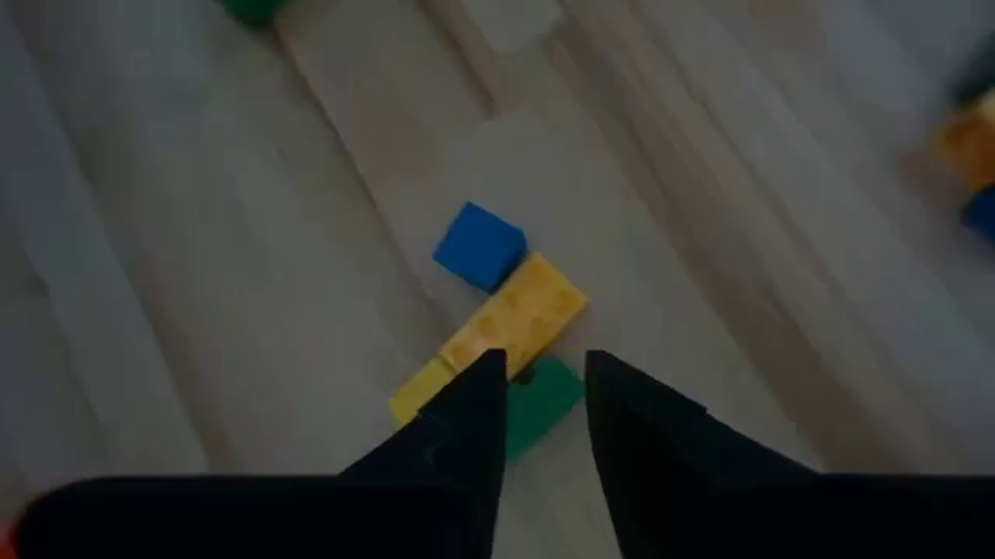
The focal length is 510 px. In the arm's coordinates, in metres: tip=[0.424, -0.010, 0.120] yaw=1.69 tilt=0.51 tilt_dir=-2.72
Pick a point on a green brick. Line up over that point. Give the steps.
Green brick: pixel (538, 399)
Going straight down, the gripper lands at: (570, 358)
Error right in the image ≈ -0.013 m
Error up in the image ≈ -0.017 m
Image right, in the arm's axes = (cos(yaw), sin(yaw)) = (cos(1.69), sin(1.69)) = (-0.119, 0.993)
Image up, in the arm's axes = (-sin(yaw), cos(yaw)) = (-0.993, -0.119)
Move = error right × image right + error up × image up = -0.013 × (-0.119, 0.993) + (-0.017) × (-0.993, -0.119) = (0.018, -0.011) m
Target = tip + move = (0.424, -0.010) + (0.018, -0.011) = (0.442, -0.021) m
Length of the move = √(0.018² + (-0.011)²) = 0.021 m
Lined up before moving (within 0.02 m)? 0.021 ≥ 0.02, so no
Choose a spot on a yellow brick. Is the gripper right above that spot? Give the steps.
Yellow brick: pixel (506, 325)
Going straight down, the gripper lands at: (570, 358)
Error right in the image ≈ -0.028 m
Error up in the image ≈ 0.013 m
Image right, in the arm's axes = (cos(yaw), sin(yaw)) = (cos(1.69), sin(1.69)) = (-0.119, 0.993)
Image up, in the arm's axes = (-sin(yaw), cos(yaw)) = (-0.993, -0.119)
Move = error right × image right + error up × image up = -0.028 × (-0.119, 0.993) + 0.013 × (-0.993, -0.119) = (-0.010, -0.029) m
Target = tip + move = (0.424, -0.010) + (-0.010, -0.029) = (0.414, -0.039) m
Length of the move = √((-0.010)² + (-0.029)²) = 0.031 m
Lined up (within 0.02 m)? 0.031 ≥ 0.02, so no
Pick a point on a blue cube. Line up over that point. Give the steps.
Blue cube: pixel (478, 246)
Going straight down, the gripper lands at: (570, 358)
Error right in the image ≈ -0.039 m
Error up in the image ≈ 0.048 m
Image right, in the arm's axes = (cos(yaw), sin(yaw)) = (cos(1.69), sin(1.69)) = (-0.119, 0.993)
Image up, in the arm's axes = (-sin(yaw), cos(yaw)) = (-0.993, -0.119)
Move = error right × image right + error up × image up = -0.039 × (-0.119, 0.993) + 0.048 × (-0.993, -0.119) = (-0.043, -0.044) m
Target = tip + move = (0.424, -0.010) + (-0.043, -0.044) = (0.381, -0.054) m
Length of the move = √((-0.043)² + (-0.044)²) = 0.062 m
Lined up before moving (within 0.02 m)? 0.062 ≥ 0.02, so no
